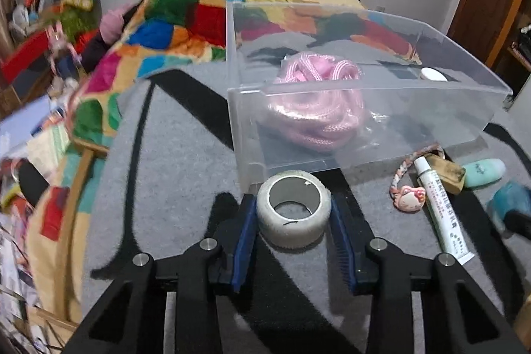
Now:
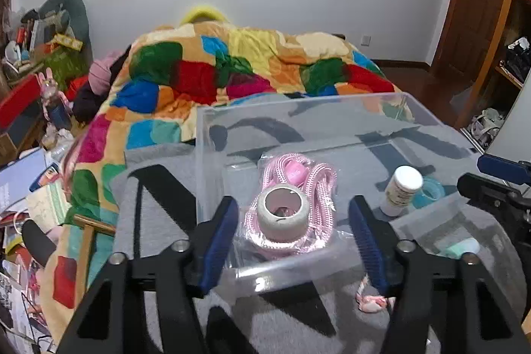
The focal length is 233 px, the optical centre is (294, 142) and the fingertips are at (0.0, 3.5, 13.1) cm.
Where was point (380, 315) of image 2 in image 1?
[418, 216]
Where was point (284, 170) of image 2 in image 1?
[310, 61]
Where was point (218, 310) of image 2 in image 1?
[227, 197]
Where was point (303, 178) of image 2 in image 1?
[328, 72]
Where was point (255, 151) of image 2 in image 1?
[276, 58]
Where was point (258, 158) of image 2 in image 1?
[281, 60]
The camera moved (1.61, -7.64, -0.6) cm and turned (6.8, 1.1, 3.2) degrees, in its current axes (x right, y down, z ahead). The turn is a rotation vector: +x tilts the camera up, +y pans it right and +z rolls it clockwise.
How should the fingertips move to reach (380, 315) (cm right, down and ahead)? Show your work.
Same point in image 1: (418, 216)
Lens distortion: too large to triangulate
Estimated depth ≈ 13.8 cm
Right of the camera ≈ 6.9 cm
Down from the camera ≈ 13.8 cm
Offset = (right, down, depth) − fingertips = (6.9, 13.8, 13.8) − (0.0, 3.5, 13.1) = (6.9, 10.3, 0.7) cm
Would closing now pinch that exact spot? no
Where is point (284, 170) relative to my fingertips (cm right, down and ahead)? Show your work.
Same point in image 1: (310, 61)
Lens distortion: small
With the camera's turn undone = (310, 61) rotated by (-6.8, -1.1, -3.2) degrees = (301, 90)
Shift in y = 90 − 170 = -80 px
Pixels from centre = 90 − 142 = -52 px
Depth = (focal length × move down − pixels from centre × move ahead) ÷ shift = (233 × (-7.64) − (-52) × (-0.6)) ÷ (-80) = (-1780.12 − 31.2) ÷ (-80) = -1811.32 ÷ (-80) = 22.6 cm
Right of the camera = (x − centre x) × depth ÷ focal length = (284 − 294) × 22.6 ÷ 233 = -1.0 cm
Down from the camera = (y − centre y) × depth ÷ focal length = (170 − 142) × 22.6 ÷ 233 = 2.7 cm
Offset = (right, down, depth) − fingertips = (-1.0, 2.7, 22.6) − (0.0, 3.5, 13.1) = (-1.0, -0.8, 9.5) cm
Would closing now pinch that exact spot? no
